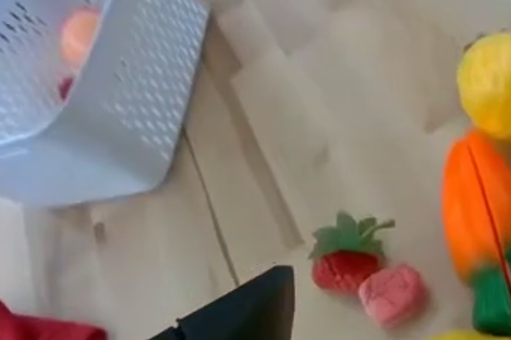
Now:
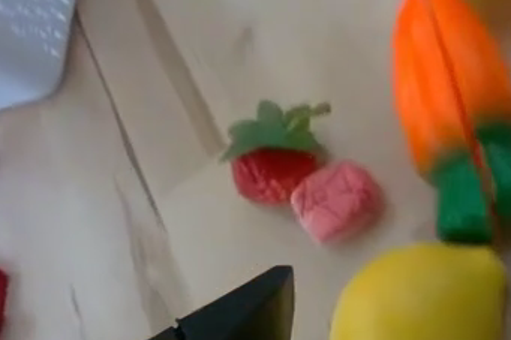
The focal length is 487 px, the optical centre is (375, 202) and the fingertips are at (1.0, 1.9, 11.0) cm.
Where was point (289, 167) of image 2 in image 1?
[360, 265]
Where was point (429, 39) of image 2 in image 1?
[472, 181]
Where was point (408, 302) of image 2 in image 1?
out of view
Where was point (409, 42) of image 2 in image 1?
[456, 179]
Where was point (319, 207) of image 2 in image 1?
[381, 298]
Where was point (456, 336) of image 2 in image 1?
out of view
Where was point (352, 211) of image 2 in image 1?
[407, 303]
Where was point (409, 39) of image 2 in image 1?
[456, 177]
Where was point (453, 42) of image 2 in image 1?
[490, 184]
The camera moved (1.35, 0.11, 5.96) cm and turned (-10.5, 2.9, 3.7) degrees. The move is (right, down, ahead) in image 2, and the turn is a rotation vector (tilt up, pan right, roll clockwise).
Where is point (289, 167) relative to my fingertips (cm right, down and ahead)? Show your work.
In image 1: (360, 265)
Lens distortion: small
Corrected for the turn = (360, 265) rotated by (10.5, -2.9, -3.7) degrees = (337, 177)
Shift in x = 337 - 289 = 48 px
Pixels from centre = 337 - 375 = -38 px
Depth = (focal length * move right - pixels from centre * move ahead) / shift = (487 * 1.35 - (-38) * 5.96) / 48 = (657.45 - (-226.48)) / 48 = 883.93 / 48 = 18.4 cm
Right of the camera = (x - centre x) * depth / focal length = (289 - 375) * 18.4 / 487 = -3.2 cm
Down from the camera = (y - centre y) * depth / focal length = (167 - 202) * 18.4 / 487 = -1.3 cm
Offset = (right, down, depth) - fingertips = (-3.2, -1.3, 18.4) - (1.0, 1.9, 11.0) = (-4.2, -3.2, 7.4) cm
Between the fingers? no
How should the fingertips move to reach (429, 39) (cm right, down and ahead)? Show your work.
In image 1: (472, 181)
Lens distortion: small
Corrected for the turn = (472, 181) rotated by (10.5, -2.9, -3.7) degrees = (444, 85)
Shift in y = 85 - 39 = 46 px
Pixels from centre = 85 - 202 = -117 px
Depth = (focal length * move down - pixels from centre * move ahead) / shift = (487 * 0.11 - (-117) * 5.96) / 46 = (53.57 - (-697.32)) / 46 = 750.89 / 46 = 16.3 cm
Right of the camera = (x - centre x) * depth / focal length = (429 - 375) * 16.3 / 487 = 1.8 cm
Down from the camera = (y - centre y) * depth / focal length = (39 - 202) * 16.3 / 487 = -5.5 cm
Offset = (right, down, depth) - fingertips = (1.8, -5.5, 16.3) - (1.0, 1.9, 11.0) = (0.8, -7.4, 5.3) cm
Between the fingers? no
